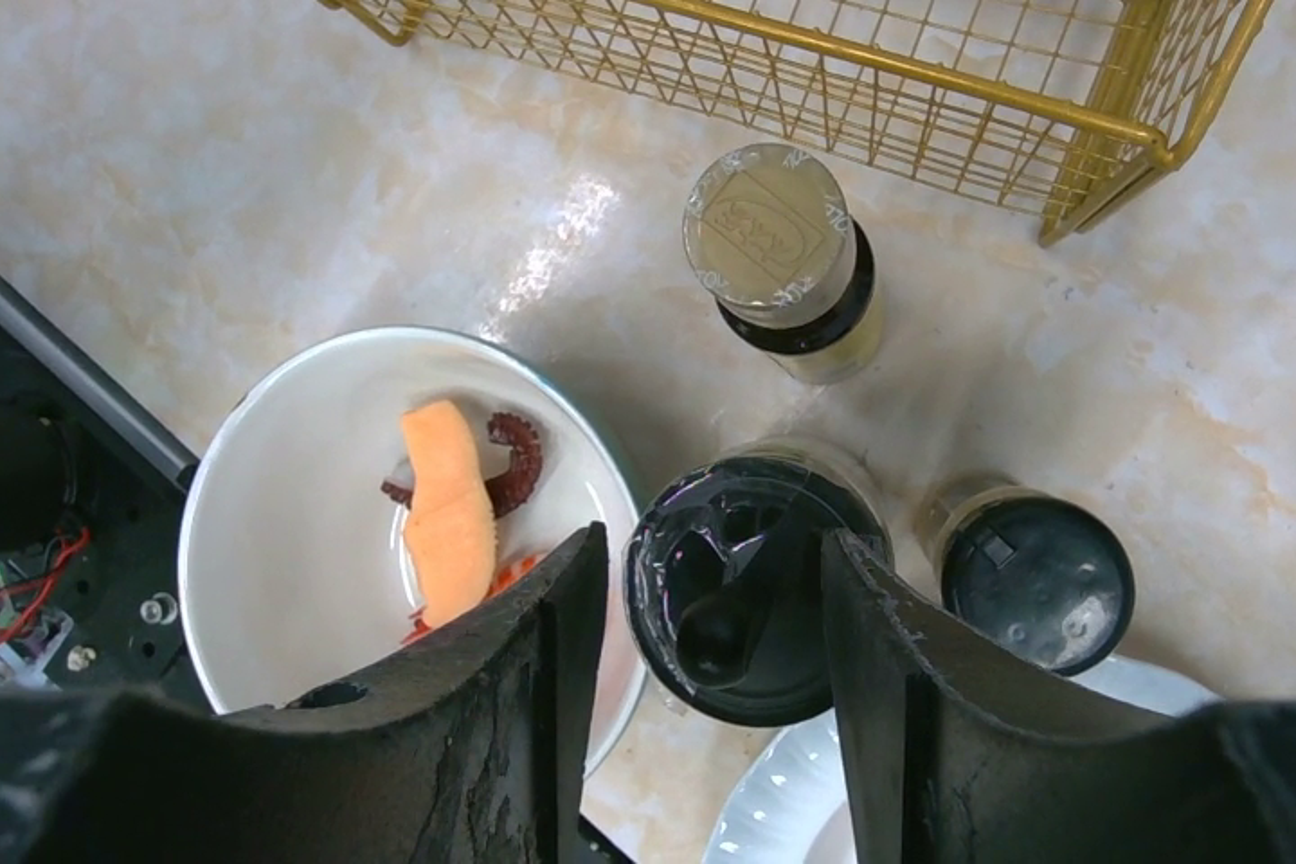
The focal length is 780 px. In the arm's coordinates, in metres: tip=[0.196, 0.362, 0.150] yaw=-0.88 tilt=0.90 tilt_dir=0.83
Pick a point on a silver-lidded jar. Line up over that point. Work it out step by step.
Silver-lidded jar: pixel (780, 251)
Where the gripper would land: (734, 532)
Offset right in the picture ≈ 0.015 m
Offset up in the picture ≈ 0.051 m
Picture right, in the arm's axes = (cos(yaw), sin(yaw)) = (cos(-0.88), sin(-0.88)) = (0.637, -0.771)
Picture up, in the arm's axes = (-sin(yaw), cos(yaw)) = (0.771, 0.637)
Move = offset right × picture right + offset up × picture up = 0.015 × (0.637, -0.771) + 0.051 × (0.771, 0.637) = (0.049, 0.021) m
Goal = tip + move = (0.196, 0.362) + (0.049, 0.021) = (0.245, 0.383) m
Distance to move = √(0.049² + 0.021²) = 0.053 m
Already lined up (within 0.02 m)? 0.053 ≥ 0.02, so no
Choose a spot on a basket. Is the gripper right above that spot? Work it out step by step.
Basket: pixel (1034, 103)
Where the gripper would land: (734, 532)
Offset right in the picture ≈ 0.062 m
Offset up in the picture ≈ 0.088 m
Picture right, in the arm's axes = (cos(yaw), sin(yaw)) = (cos(-0.88), sin(-0.88)) = (0.637, -0.771)
Picture up, in the arm's axes = (-sin(yaw), cos(yaw)) = (0.771, 0.637)
Move = offset right × picture right + offset up × picture up = 0.062 × (0.637, -0.771) + 0.088 × (0.771, 0.637) = (0.107, 0.008) m
Goal = tip + move = (0.196, 0.362) + (0.107, 0.008) = (0.303, 0.370) m
Distance to move = √(0.107² + 0.008²) = 0.107 m
Lined up (within 0.02 m)? 0.107 ≥ 0.02, so no
